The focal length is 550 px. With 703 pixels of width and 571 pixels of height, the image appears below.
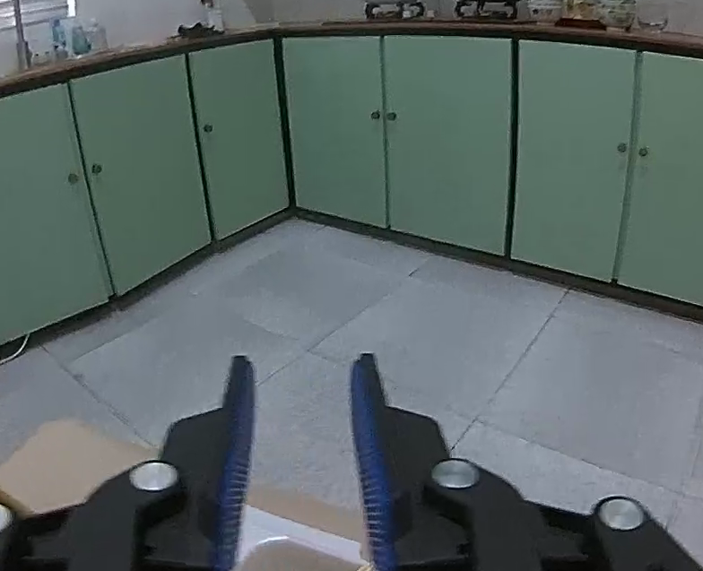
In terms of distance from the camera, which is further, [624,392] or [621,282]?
[621,282]

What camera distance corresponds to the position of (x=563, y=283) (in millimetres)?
1636

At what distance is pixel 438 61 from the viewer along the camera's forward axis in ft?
5.087

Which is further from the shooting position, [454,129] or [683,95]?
[454,129]

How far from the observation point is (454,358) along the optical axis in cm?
136.4

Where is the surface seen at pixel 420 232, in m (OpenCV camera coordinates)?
(0.240, -0.179, 1.881)

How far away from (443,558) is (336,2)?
254.2 cm

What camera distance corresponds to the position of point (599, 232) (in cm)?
147.5

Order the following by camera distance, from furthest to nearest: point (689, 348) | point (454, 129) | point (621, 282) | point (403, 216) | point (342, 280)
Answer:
point (403, 216) → point (342, 280) → point (454, 129) → point (621, 282) → point (689, 348)

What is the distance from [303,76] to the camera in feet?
6.193

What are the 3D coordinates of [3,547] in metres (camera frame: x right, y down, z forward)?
(-0.048, 0.039, 0.060)

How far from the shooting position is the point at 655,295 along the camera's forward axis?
144.3cm

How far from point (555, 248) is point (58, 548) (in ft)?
5.463

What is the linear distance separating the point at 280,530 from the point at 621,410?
1.108 meters

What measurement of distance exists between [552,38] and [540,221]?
54.1cm

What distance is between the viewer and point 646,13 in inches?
56.67

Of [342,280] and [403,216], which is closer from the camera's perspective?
[342,280]

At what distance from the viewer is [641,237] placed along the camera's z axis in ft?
4.587

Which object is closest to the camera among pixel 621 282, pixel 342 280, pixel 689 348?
pixel 689 348

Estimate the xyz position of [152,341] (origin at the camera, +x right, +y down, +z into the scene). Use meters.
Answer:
(-0.551, 0.163, 1.470)

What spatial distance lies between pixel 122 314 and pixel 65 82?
2.376 ft

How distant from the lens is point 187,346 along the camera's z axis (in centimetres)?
144.6

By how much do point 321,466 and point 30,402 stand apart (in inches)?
30.19
